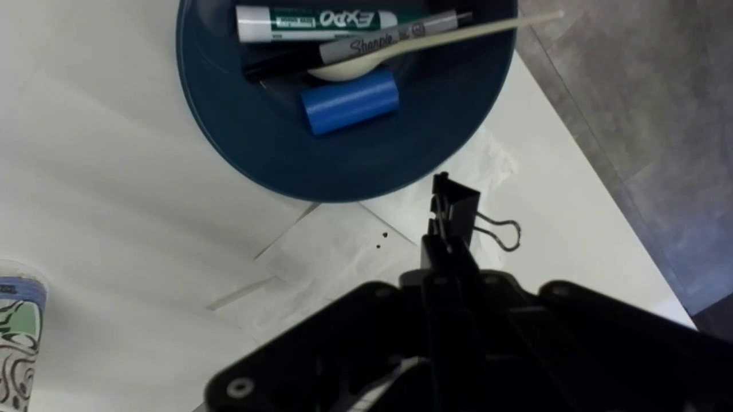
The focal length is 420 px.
Prompt: If the black binder clip got shoved toward the green marker seen at (320, 24), would it move to the right from the camera's view?
Options: no | yes
Response: no

Prompt: Which side of the black binder clip needs a block so the green marker seen at (320, 24) can't slide sideways into it, left or right, from the camera's view?
Options: left | right
Response: left

Prompt: In a depth map coloured red for near and blue for far, would the green marker seen at (320, 24) be redder than the black binder clip?
Options: yes | no
Response: no

